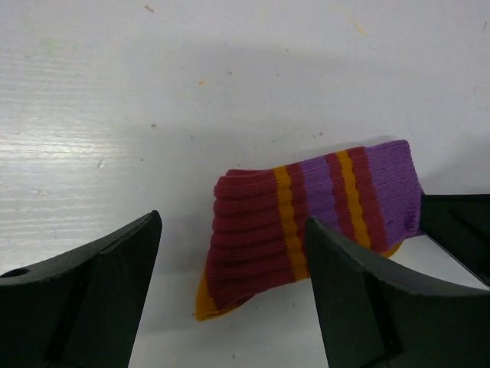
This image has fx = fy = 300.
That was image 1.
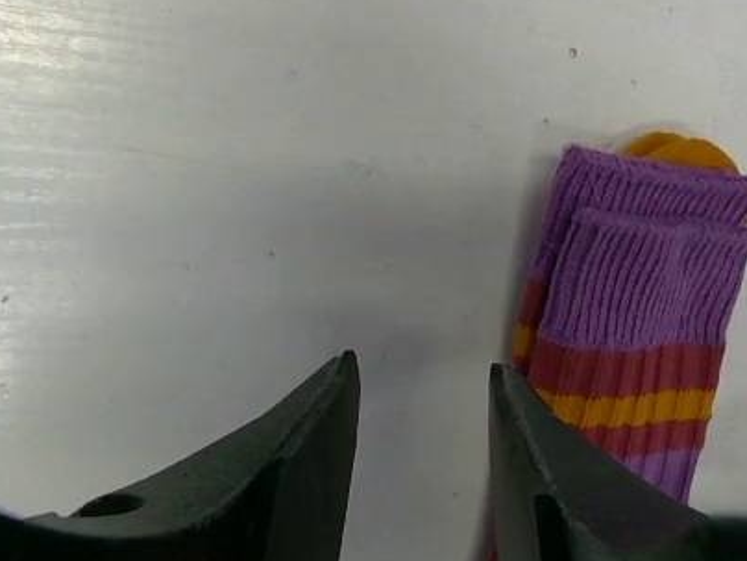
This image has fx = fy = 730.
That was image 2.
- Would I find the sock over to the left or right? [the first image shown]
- Right
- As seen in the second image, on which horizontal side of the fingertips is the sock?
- Right
